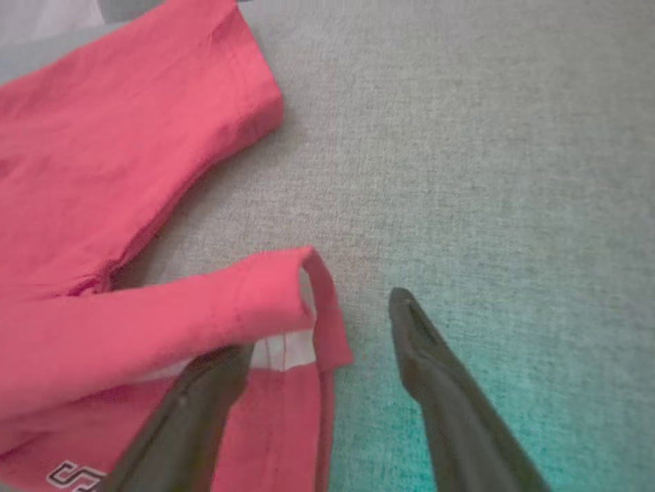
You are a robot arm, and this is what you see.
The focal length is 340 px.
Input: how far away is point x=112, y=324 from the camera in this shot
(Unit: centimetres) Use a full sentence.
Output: From where the picture was taken, point x=112, y=324 is about 9 cm away.
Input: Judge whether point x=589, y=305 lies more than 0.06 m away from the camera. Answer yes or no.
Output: yes
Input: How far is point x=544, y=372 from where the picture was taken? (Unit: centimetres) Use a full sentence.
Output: Measured from the camera, point x=544, y=372 is 10 cm away.
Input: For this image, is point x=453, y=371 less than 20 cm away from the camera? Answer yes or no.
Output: yes
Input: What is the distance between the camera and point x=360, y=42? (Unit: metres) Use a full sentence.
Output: From the lens, point x=360, y=42 is about 0.17 m away.
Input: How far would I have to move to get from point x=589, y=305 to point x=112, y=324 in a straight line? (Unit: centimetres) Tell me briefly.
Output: Straight-line distance, point x=589, y=305 to point x=112, y=324: 14 cm.
